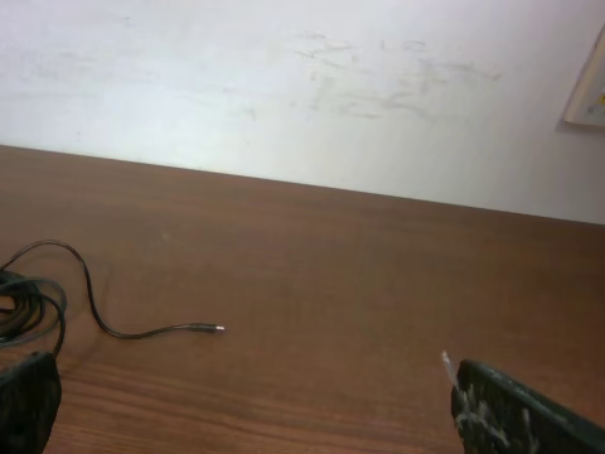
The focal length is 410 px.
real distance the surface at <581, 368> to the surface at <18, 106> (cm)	76.8
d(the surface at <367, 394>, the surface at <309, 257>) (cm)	18.0
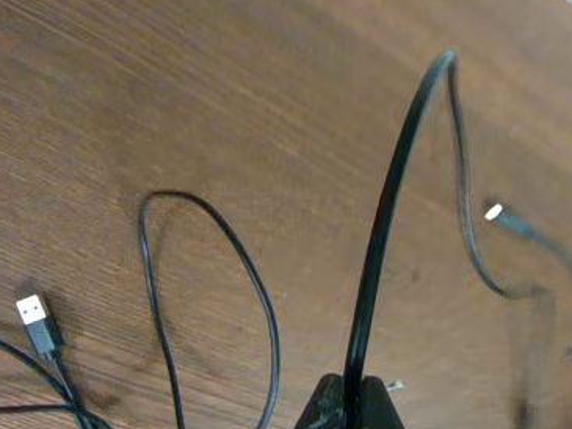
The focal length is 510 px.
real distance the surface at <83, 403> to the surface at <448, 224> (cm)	25.1
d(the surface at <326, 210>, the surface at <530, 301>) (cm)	17.4
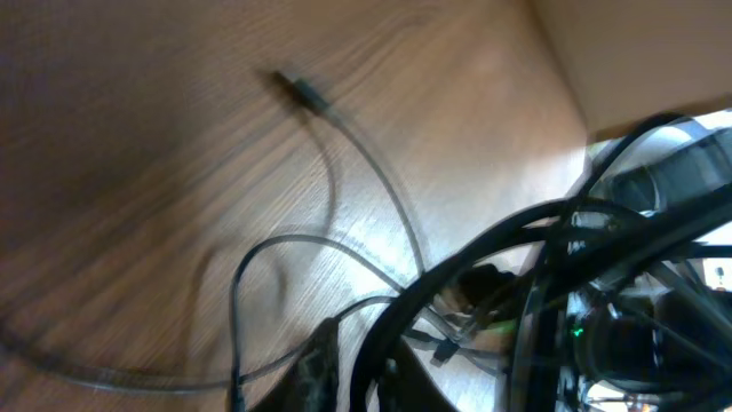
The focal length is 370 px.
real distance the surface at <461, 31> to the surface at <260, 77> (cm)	29.6
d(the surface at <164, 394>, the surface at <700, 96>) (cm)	86.1
